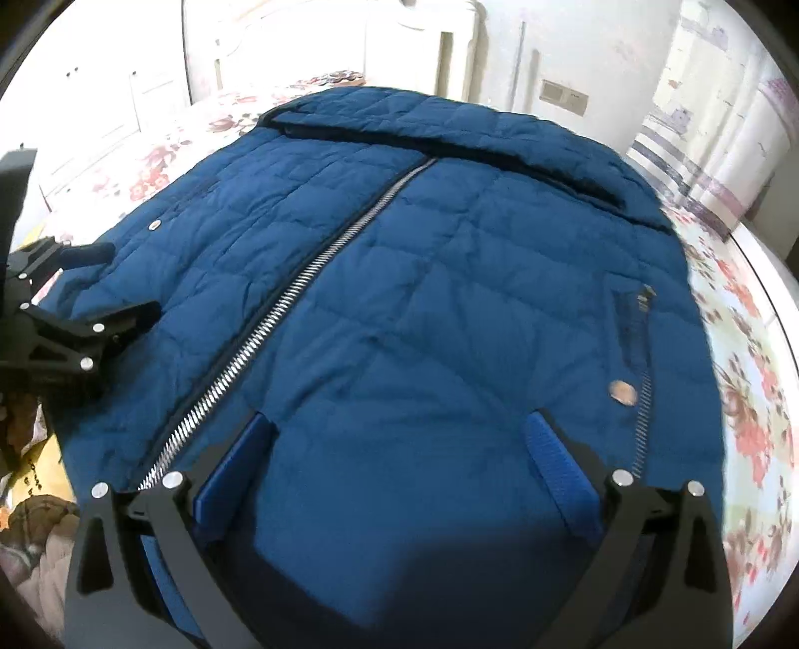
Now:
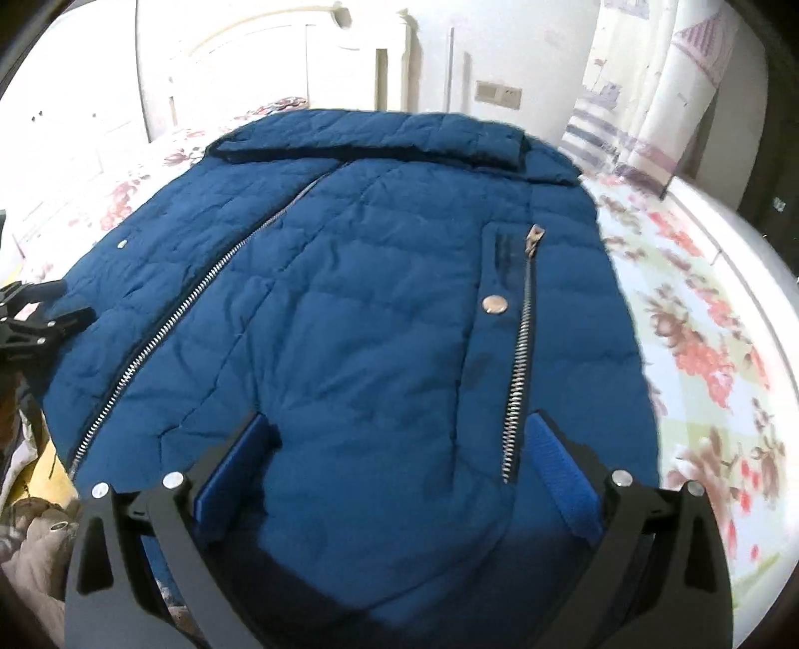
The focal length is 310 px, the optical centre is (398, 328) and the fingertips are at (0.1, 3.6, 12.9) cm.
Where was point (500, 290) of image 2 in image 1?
[625, 371]
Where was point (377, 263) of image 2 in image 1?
[508, 324]
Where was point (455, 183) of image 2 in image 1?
[569, 216]
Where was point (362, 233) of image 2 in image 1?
[484, 274]
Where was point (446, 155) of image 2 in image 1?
[551, 174]
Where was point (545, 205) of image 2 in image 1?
[651, 257]
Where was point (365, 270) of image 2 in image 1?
[495, 334]
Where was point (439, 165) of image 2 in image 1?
[542, 183]
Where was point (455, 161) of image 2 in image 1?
[559, 182]
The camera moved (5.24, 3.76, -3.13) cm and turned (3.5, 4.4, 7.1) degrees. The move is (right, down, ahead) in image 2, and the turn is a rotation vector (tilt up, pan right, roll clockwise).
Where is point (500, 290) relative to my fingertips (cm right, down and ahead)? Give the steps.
In image 1: (625, 371)
Lens distortion: too large to triangulate
Depth by eye ≈ 16.1 cm
Right of the camera ≈ 5.5 cm
Down from the camera ≈ -2.1 cm
Offset = (right, down, depth) - fingertips = (5.5, -2.1, 16.1) - (0.1, 3.6, 12.9) = (5.4, -5.7, 3.2) cm
Would closing now pinch that exact spot? no
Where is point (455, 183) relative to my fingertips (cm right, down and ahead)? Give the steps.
In image 1: (569, 216)
Lens distortion: too large to triangulate
Depth by eye ≈ 24.6 cm
Right of the camera ≈ 5.0 cm
Down from the camera ≈ -12.6 cm
Offset = (right, down, depth) - fingertips = (5.0, -12.6, 24.6) - (0.1, 3.6, 12.9) = (4.9, -16.2, 11.7) cm
Would closing now pinch that exact spot? no
